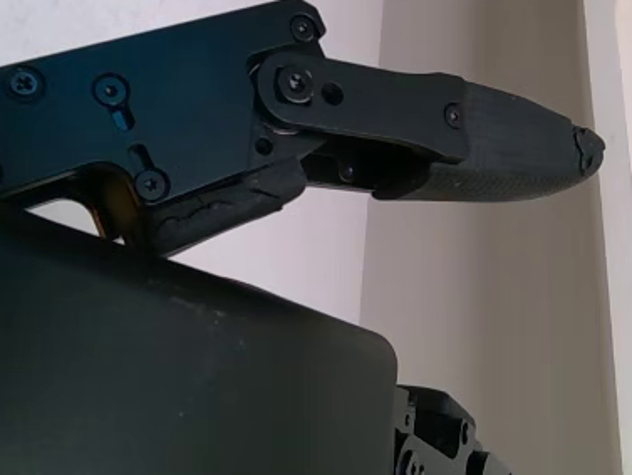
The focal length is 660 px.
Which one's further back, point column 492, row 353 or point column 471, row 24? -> Point column 471, row 24.
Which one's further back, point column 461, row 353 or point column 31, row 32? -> Point column 461, row 353.
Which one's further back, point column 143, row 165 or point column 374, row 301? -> Point column 374, row 301.
